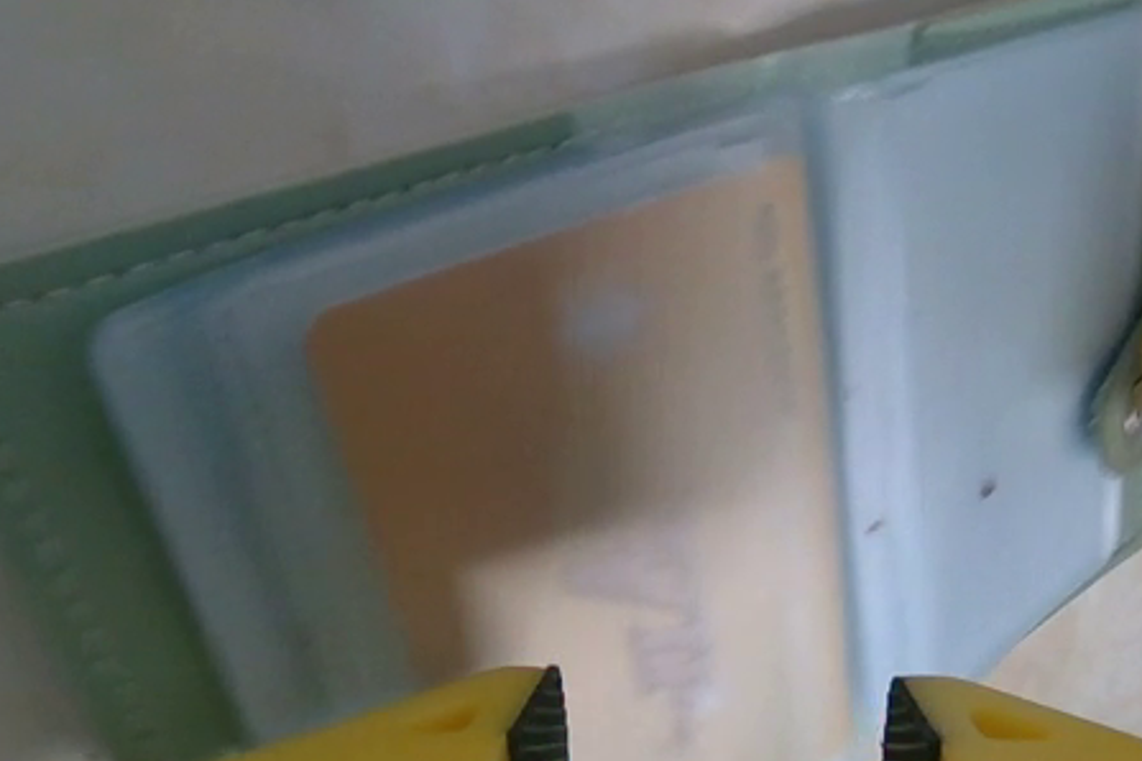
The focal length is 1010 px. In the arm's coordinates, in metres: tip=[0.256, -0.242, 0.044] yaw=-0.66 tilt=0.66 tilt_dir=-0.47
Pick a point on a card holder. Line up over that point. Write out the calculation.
Card holder: pixel (21, 473)
Where the gripper would land: (581, 590)
Gap right in the picture ≈ -0.049 m
Gap up in the picture ≈ 0.027 m
Picture right, in the arm's axes = (cos(yaw), sin(yaw)) = (cos(-0.66), sin(-0.66)) = (0.790, -0.613)
Picture up, in the arm's axes = (-sin(yaw), cos(yaw)) = (0.613, 0.790)
Move = gap right * picture right + gap up * picture up = -0.049 * (0.790, -0.613) + 0.027 * (0.613, 0.790) = (-0.022, 0.051) m
Goal = tip + move = (0.256, -0.242) + (-0.022, 0.051) = (0.234, -0.191) m
Distance to move = sqrt((-0.022)^2 + 0.051^2) = 0.056 m
Lined up before moving (within 0.02 m)? 0.056 >= 0.02, so no
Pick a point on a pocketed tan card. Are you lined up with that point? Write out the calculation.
Pocketed tan card: pixel (583, 473)
Where the gripper would land: (581, 590)
Gap right in the picture ≈ 0.001 m
Gap up in the picture ≈ 0.015 m
Picture right, in the arm's axes = (cos(yaw), sin(yaw)) = (cos(-0.66), sin(-0.66)) = (0.790, -0.613)
Picture up, in the arm's axes = (-sin(yaw), cos(yaw)) = (0.613, 0.790)
Move = gap right * picture right + gap up * picture up = 0.001 * (0.790, -0.613) + 0.015 * (0.613, 0.790) = (0.010, 0.011) m
Goal = tip + move = (0.256, -0.242) + (0.010, 0.011) = (0.266, -0.231) m
Distance to move = sqrt(0.010^2 + 0.011^2) = 0.015 m
Lined up (within 0.02 m)? 0.015 < 0.02, so yes
